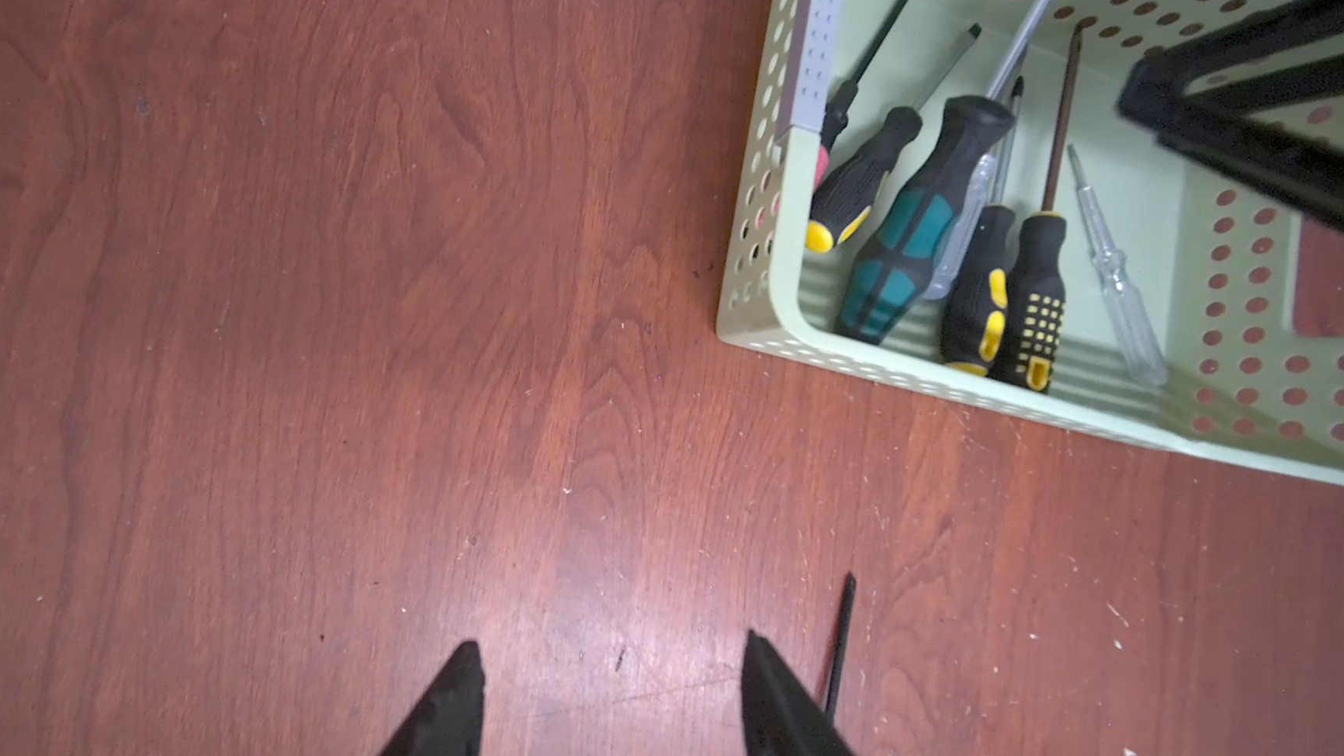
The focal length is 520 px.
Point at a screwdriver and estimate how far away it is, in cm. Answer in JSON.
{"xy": [1122, 296], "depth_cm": 29.2}
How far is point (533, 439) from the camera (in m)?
0.232
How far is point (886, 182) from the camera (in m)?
0.271
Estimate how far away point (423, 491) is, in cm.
22.2
